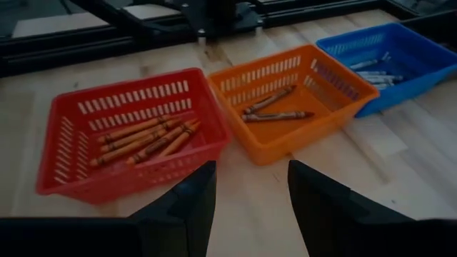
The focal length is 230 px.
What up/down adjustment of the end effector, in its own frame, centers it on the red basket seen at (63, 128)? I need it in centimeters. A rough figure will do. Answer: The gripper's vertical error to the red basket seen at (63, 128), expressed in its own frame, is 2 centimeters down.
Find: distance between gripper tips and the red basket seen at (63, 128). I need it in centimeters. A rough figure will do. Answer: The fingertips are 20 centimeters from the red basket seen at (63, 128).
